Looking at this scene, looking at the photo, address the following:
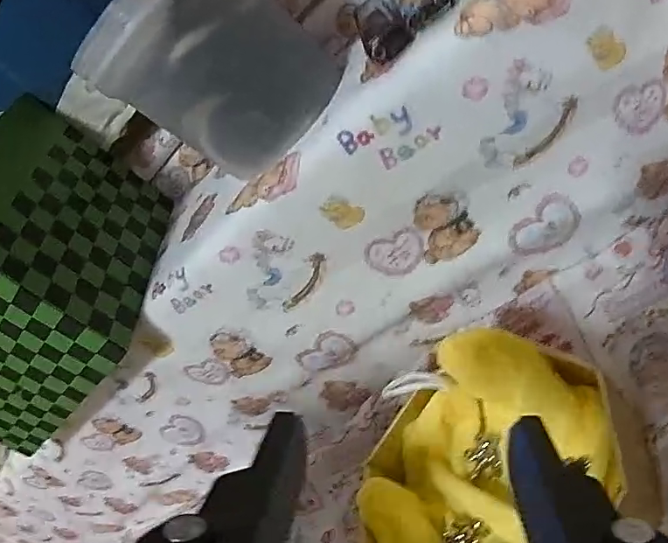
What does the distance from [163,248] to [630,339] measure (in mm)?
256

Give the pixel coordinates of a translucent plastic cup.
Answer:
(219,73)

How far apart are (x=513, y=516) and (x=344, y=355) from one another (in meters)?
0.132

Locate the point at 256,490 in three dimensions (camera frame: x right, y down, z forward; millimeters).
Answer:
(-14, 39, 89)

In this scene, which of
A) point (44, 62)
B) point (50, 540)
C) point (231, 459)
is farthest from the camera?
point (50, 540)

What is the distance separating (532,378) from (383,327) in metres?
0.099

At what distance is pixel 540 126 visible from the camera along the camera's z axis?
205mm

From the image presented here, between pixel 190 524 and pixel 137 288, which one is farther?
pixel 137 288

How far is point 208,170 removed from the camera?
336 mm

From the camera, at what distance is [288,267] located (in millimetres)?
256

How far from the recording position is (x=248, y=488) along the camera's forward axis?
0.090 m

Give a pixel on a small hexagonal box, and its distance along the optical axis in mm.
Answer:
(636, 475), 150 mm

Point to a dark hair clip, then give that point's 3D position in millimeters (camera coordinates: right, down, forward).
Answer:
(410, 11), at (30, -110, 207)

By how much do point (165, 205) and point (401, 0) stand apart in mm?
205

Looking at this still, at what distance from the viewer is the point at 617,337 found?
0.217 metres

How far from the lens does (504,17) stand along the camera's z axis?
0.178 meters

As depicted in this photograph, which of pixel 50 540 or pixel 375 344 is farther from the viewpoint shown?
pixel 50 540

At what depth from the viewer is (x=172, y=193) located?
0.354 metres

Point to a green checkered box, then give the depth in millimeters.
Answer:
(17, 282), 227 millimeters

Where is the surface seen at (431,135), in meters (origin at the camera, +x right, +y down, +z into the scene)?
(0.039, -0.055, 0.210)

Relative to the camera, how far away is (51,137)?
29.3cm
